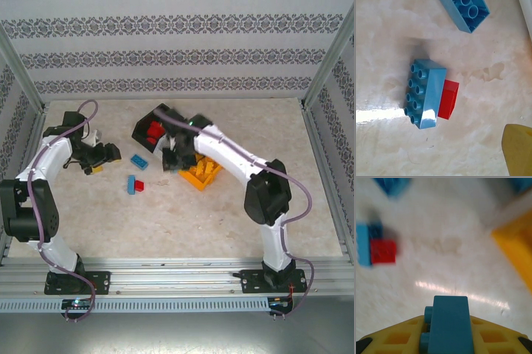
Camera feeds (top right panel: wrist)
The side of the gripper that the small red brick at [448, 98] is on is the right.
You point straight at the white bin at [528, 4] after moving 4.5 inches to the right and 1.1 inches up.
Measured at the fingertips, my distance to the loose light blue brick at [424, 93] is 3.9 inches.
